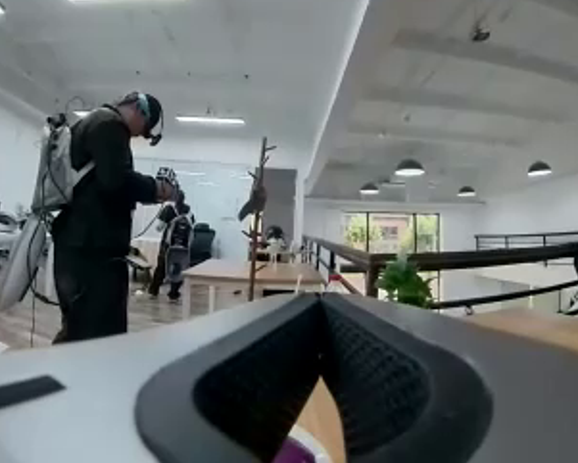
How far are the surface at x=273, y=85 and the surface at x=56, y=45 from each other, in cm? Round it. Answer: 395 centimetres.
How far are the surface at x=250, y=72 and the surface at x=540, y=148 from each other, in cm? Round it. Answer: 696 centimetres.
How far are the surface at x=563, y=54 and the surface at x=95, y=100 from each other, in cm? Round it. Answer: 900 centimetres.
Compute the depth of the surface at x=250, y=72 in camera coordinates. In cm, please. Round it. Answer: 445 centimetres.
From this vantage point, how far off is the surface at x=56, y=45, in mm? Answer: 3560 millimetres.
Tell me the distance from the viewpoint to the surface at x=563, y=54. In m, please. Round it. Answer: 2.68 metres.
